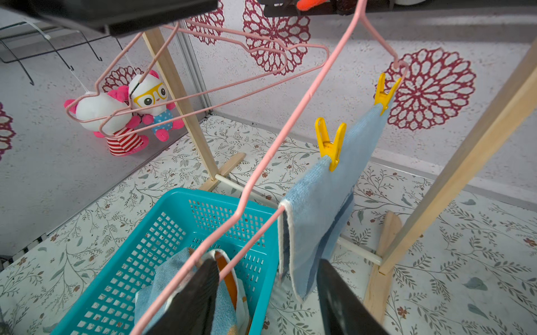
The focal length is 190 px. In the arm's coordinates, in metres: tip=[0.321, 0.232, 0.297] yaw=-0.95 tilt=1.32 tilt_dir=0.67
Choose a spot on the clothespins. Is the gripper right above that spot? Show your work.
Clothespins: pixel (331, 148)
Spot straight below the gripper: below the image
Error right in the image ~ 0.063 m
Error up in the image ~ 0.119 m
Image right, in the arm's axes = (cos(yaw), sin(yaw)) = (cos(-0.95), sin(-0.95)) = (0.582, -0.813)
Image up, in the arm's axes = (-sin(yaw), cos(yaw)) = (0.813, 0.582)
Move = error right * image right + error up * image up = 0.063 * (0.582, -0.813) + 0.119 * (0.813, 0.582) = (0.133, 0.018) m
New position = tip + move = (0.321, 0.232) + (0.133, 0.018) = (0.454, 0.250) m
Distance to move = sqrt(0.133**2 + 0.018**2) = 0.134 m
Lined up (within 0.02 m)? 0.134 >= 0.02, so no
